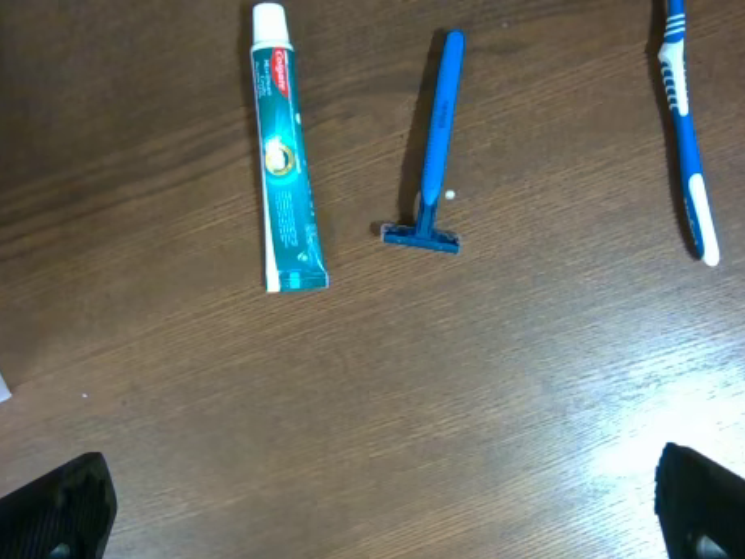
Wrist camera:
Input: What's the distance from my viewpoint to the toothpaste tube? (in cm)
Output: 28.2
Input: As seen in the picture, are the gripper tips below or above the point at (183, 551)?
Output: above
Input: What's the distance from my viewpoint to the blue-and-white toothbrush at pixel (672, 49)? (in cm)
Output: 27.0
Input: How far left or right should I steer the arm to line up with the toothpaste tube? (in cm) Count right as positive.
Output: -3.8
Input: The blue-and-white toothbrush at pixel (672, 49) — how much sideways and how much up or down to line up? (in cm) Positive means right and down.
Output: 15.8, -7.3
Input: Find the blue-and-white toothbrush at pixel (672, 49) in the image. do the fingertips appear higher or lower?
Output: lower
